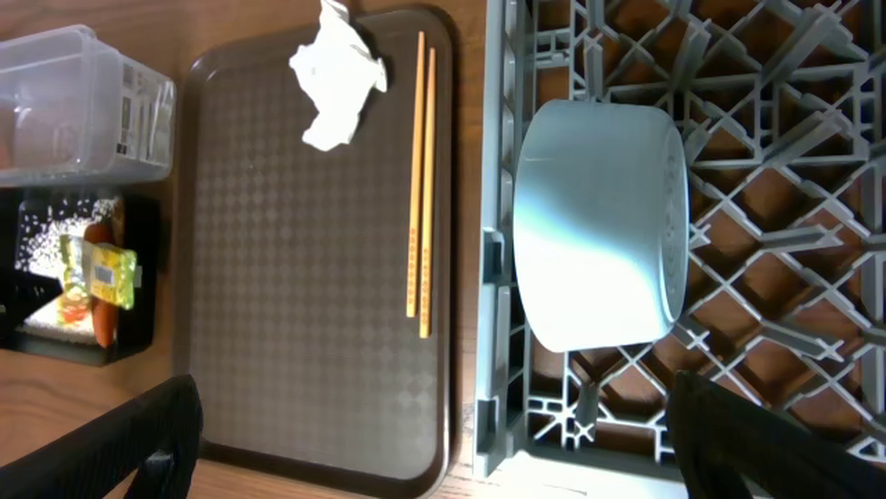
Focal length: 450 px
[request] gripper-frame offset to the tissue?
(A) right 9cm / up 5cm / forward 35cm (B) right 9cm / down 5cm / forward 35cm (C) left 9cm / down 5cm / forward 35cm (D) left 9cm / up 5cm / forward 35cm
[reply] D
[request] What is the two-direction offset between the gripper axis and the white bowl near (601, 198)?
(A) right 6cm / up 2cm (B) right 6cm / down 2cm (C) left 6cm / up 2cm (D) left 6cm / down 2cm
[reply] A
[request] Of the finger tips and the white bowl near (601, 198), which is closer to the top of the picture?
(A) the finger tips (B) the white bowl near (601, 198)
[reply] B
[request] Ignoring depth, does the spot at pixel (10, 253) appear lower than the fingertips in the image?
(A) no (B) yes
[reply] A
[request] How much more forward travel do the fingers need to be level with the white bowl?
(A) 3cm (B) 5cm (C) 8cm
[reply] C
